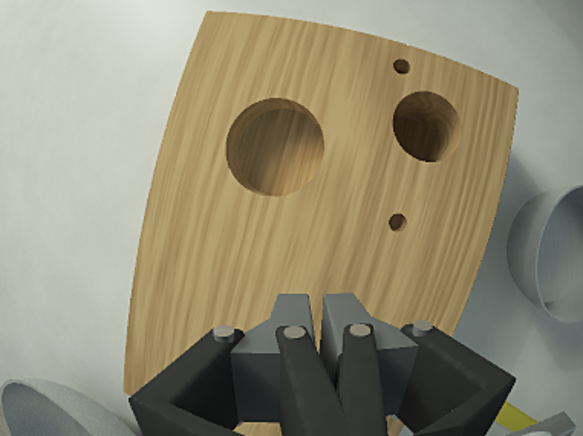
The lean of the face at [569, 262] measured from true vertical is 90°.
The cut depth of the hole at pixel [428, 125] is 4.3 centimetres.
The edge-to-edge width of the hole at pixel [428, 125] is 2.8 centimetres.
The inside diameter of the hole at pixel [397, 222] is 0.7 centimetres.
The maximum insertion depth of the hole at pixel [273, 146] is 1.5 centimetres.
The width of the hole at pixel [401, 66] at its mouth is 0.7 centimetres.
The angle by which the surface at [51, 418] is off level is 37°.
